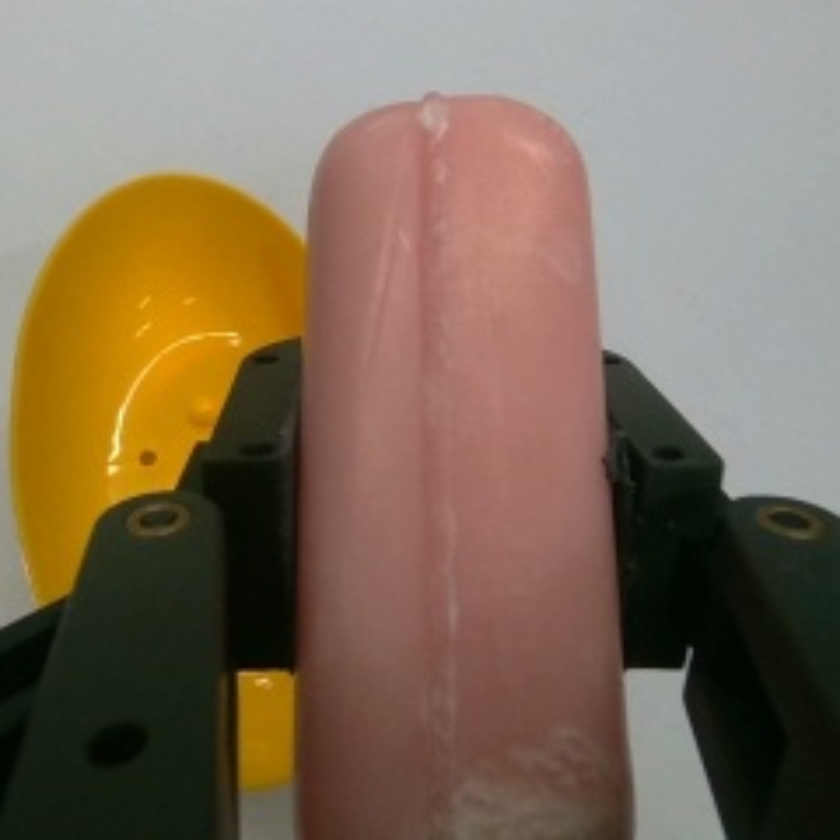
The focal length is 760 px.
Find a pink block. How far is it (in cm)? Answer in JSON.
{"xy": [460, 677], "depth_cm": 7.0}
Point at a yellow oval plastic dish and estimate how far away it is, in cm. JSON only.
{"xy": [166, 292], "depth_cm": 17.7}
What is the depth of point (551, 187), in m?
0.085
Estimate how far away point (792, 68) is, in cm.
28.3
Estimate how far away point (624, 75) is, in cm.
27.3
